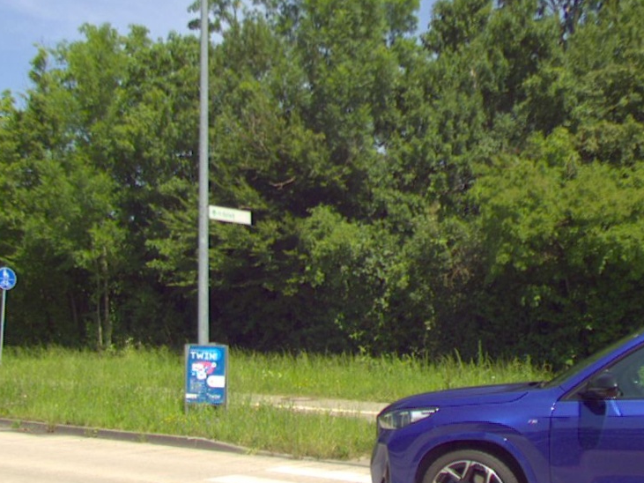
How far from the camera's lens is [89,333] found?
1158 inches

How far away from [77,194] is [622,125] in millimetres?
15777

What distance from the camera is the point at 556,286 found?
20034 millimetres

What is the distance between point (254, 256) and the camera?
71.2 feet

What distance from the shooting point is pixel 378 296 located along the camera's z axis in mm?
22516

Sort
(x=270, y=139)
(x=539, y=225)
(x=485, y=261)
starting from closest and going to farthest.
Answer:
(x=539, y=225)
(x=485, y=261)
(x=270, y=139)

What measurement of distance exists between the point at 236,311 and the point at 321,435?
14087 millimetres

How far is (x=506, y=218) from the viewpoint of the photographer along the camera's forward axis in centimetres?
1856

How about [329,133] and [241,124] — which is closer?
[329,133]

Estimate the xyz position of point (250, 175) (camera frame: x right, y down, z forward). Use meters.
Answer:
(-1.98, -1.74, 24.26)

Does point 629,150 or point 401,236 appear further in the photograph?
point 401,236

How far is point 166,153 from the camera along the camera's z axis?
1011 inches

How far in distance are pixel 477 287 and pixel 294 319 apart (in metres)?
5.42

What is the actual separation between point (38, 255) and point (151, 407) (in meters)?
16.1

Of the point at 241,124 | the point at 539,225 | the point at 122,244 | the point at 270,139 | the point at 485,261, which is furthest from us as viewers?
the point at 122,244

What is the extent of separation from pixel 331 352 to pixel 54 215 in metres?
9.55

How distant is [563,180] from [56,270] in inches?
667

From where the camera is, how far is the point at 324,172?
22.9 metres

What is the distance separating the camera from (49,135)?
29.0 meters

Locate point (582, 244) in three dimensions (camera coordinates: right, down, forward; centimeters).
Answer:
(539, 9, 1864)

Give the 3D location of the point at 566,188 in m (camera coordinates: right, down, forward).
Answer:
(5.37, -1.12, 19.89)

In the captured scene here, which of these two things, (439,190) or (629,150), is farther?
(439,190)

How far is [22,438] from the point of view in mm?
12647
